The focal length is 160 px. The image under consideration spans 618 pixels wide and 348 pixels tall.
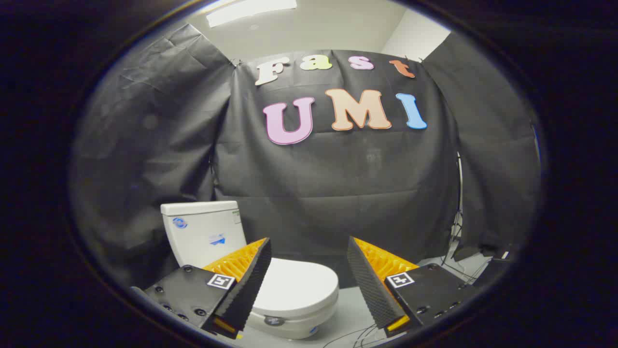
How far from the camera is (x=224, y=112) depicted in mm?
812

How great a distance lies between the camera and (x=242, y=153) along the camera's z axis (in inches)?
32.00

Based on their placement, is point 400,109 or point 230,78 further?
point 230,78

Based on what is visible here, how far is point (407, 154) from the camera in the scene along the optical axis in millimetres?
733

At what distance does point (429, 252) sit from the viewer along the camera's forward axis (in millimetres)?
743

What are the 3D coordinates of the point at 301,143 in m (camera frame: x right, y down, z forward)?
(-0.056, -0.219, 0.794)

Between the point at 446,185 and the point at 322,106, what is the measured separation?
36.38 inches

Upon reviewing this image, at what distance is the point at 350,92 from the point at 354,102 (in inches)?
3.48

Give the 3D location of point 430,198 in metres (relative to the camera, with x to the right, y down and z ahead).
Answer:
(0.677, 0.118, 0.721)

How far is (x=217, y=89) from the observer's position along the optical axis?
2.396 ft

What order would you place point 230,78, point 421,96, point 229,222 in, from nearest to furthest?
point 229,222, point 421,96, point 230,78

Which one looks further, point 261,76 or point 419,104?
point 261,76

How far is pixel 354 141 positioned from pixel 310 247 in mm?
668

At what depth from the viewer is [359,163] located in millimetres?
760

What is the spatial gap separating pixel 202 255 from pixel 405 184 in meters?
0.96

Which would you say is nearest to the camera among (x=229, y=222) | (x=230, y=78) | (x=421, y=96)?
(x=229, y=222)

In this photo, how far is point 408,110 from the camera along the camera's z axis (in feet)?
2.38

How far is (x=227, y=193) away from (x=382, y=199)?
2.683ft

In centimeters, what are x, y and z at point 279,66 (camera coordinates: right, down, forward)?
(-23.4, -92.1, 81.6)

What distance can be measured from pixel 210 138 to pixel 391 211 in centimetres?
110.4

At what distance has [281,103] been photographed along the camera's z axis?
812 mm

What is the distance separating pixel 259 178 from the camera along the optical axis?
0.80 meters
